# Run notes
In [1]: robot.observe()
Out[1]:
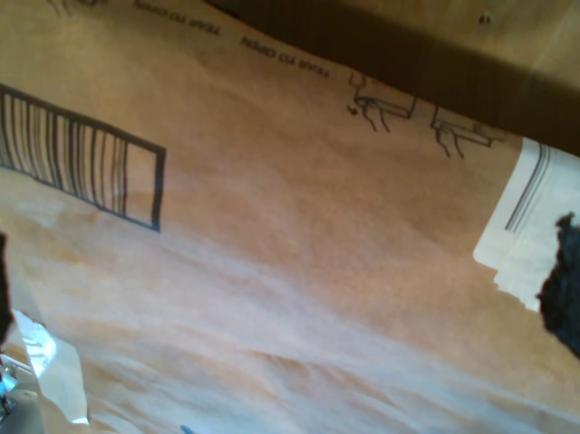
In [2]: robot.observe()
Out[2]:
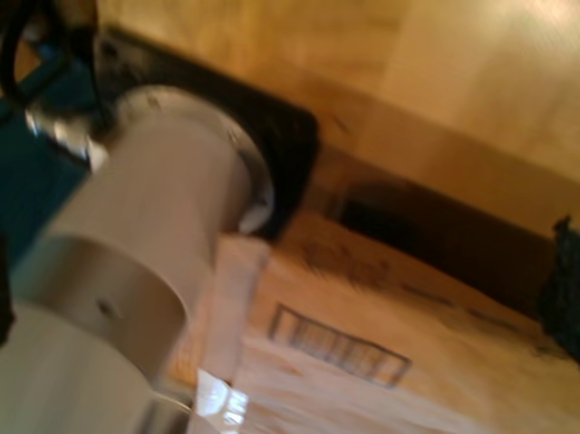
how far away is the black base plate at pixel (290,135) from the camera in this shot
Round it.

0.34 m

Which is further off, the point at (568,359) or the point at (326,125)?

The point at (326,125)

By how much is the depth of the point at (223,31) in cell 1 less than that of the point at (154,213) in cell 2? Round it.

0.13 m

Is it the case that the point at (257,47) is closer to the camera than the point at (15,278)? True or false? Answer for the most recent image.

False

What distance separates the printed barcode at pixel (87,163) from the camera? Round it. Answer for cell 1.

0.18 m

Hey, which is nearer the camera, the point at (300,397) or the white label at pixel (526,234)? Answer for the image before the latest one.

The white label at pixel (526,234)

